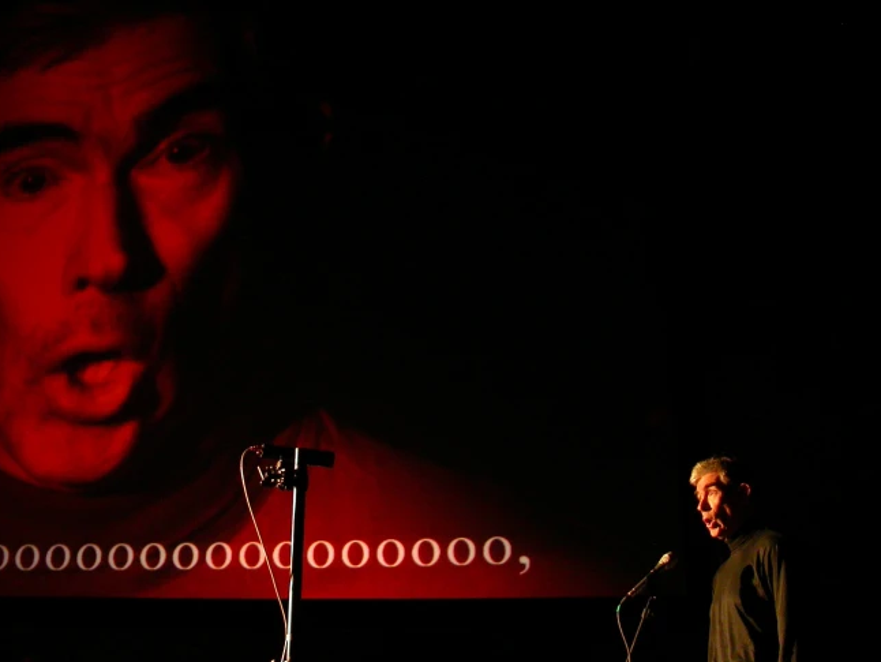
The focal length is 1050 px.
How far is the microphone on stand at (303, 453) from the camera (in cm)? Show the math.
Edge pixels: (252, 451), (334, 460)
Real size ≈ 22.5 cm
Apparent size = √((334 − 252)² + (460 − 451)²) = 82 px
Depth = focal length × real size ÷ apparent size = 1050 × 22.5 ÷ 82 = 288.1 cm
